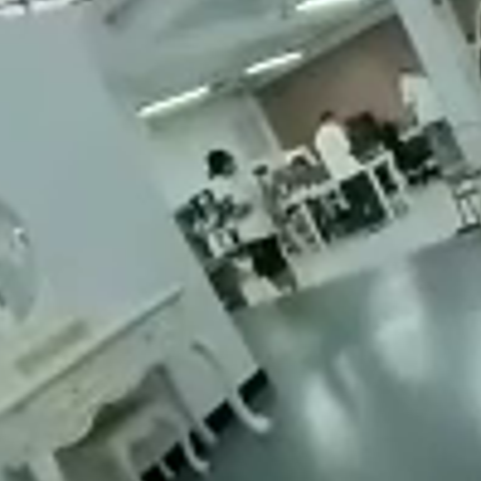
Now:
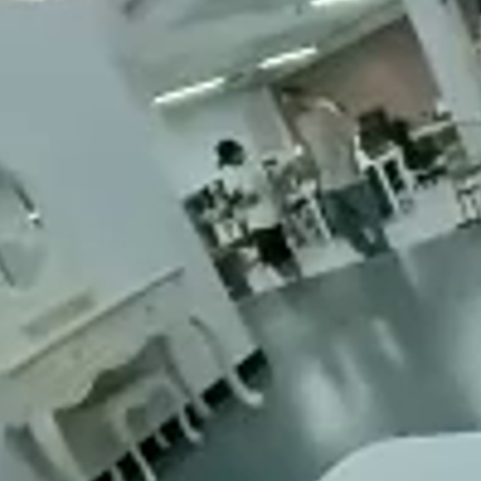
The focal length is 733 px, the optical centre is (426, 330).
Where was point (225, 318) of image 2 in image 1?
[226, 339]
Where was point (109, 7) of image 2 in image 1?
[91, 19]
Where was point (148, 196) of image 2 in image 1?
[141, 218]
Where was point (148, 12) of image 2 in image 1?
[131, 23]
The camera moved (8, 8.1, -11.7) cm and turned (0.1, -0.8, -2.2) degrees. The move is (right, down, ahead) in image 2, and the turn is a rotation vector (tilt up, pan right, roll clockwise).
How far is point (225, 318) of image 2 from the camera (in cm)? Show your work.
Match in image 1: (226, 339)
Lens distortion: small
Corrected for the turn = (226, 339) rotated by (-0.1, 0.8, 2.2) degrees = (237, 333)
Parallax in y = 333 − 318 = 15 px
Pixels from centre = 333 − 330 = 3 px
Depth = (focal length × move down − pixels from centre × move ahead) / parallax = (733 × 8.1 − 3 × (-11.7)) / 15 = (5937.3 − (-35.1)) / 15 = 5972.4 / 15 = 398.2 cm
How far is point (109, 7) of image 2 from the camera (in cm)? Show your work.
Match in image 1: (91, 19)
Lens distortion: too large to triangulate
Estimated depth ≈ 539.4 cm
